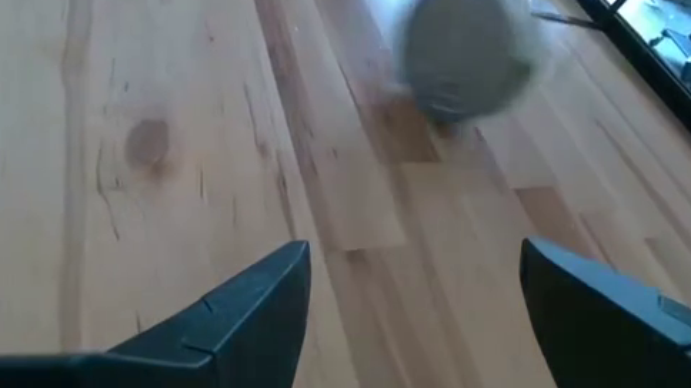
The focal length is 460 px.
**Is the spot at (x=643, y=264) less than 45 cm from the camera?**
Yes.

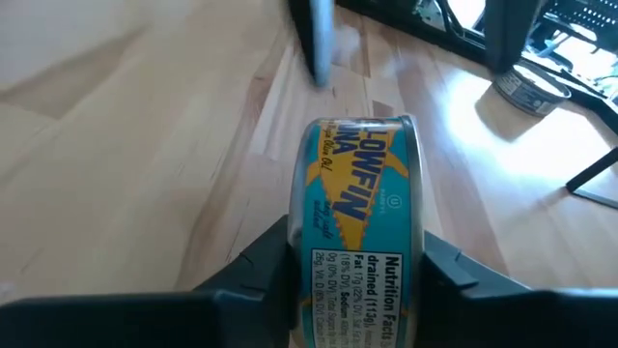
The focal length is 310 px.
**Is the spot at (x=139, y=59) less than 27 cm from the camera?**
Yes.

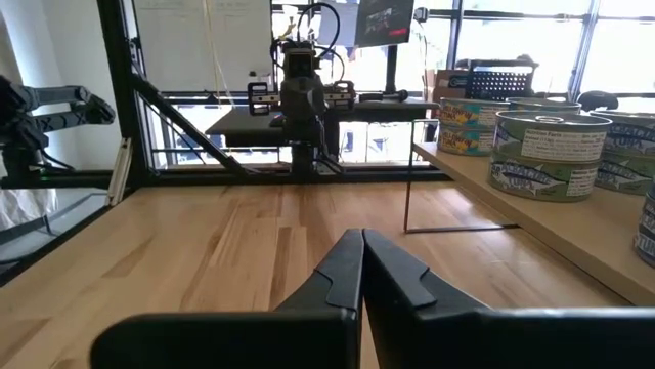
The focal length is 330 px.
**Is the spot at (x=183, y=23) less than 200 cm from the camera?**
No.

